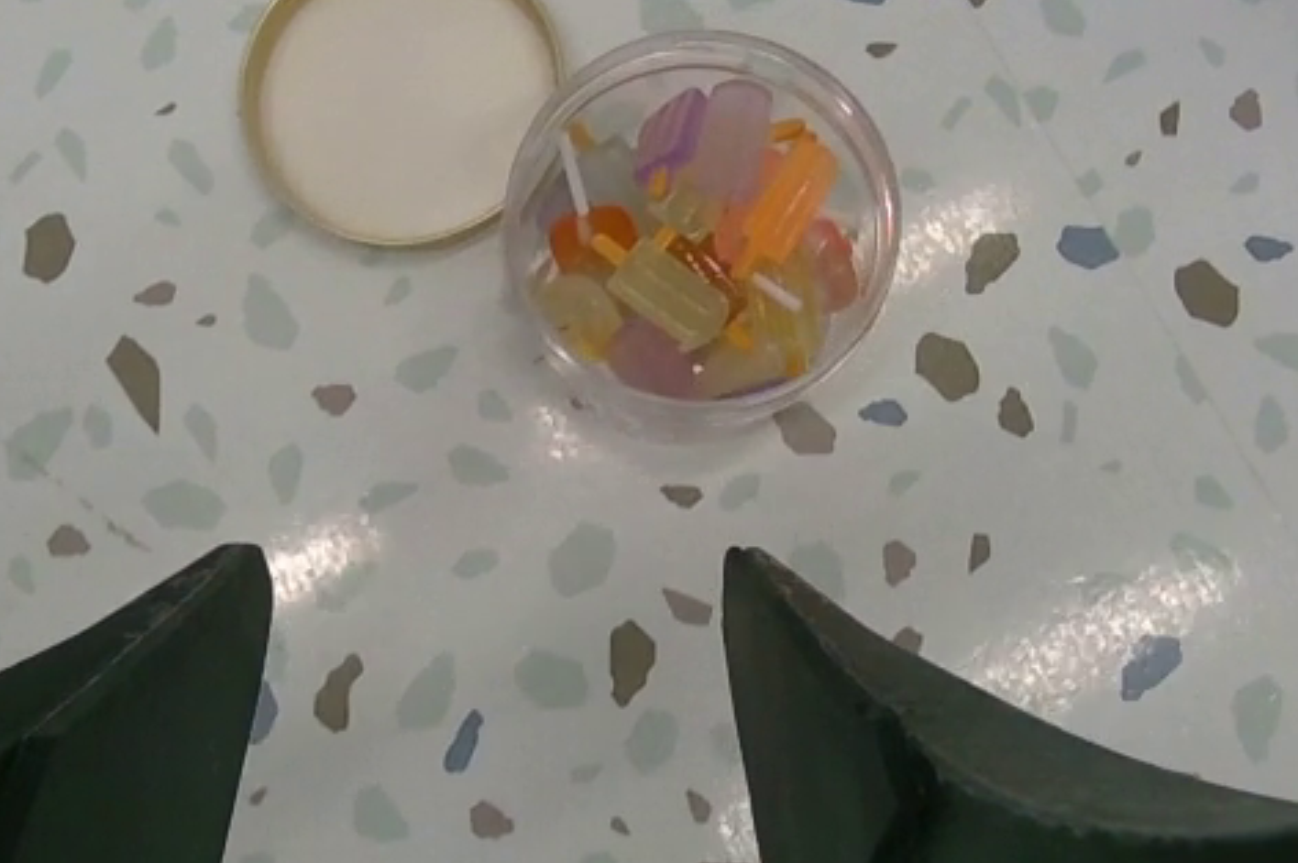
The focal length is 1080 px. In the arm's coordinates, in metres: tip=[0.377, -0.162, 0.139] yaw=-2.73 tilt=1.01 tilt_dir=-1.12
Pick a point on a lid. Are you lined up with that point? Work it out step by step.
Lid: pixel (402, 67)
Going straight down, the gripper lands at: (544, 568)
Gap right in the image: about -0.038 m
Gap up in the image: about 0.133 m
Image right, in the arm's axes = (cos(yaw), sin(yaw)) = (cos(-2.73), sin(-2.73)) = (-0.916, -0.400)
Image up, in the arm's axes = (-sin(yaw), cos(yaw)) = (0.400, -0.916)
Move = gap right * image right + gap up * image up = -0.038 * (-0.916, -0.400) + 0.133 * (0.400, -0.916) = (0.088, -0.107) m
Goal = tip + move = (0.377, -0.162) + (0.088, -0.107) = (0.465, -0.269) m
Length of the move = sqrt(0.088^2 + (-0.107)^2) = 0.139 m
Lined up (within 0.02 m)? 0.139 >= 0.02, so no
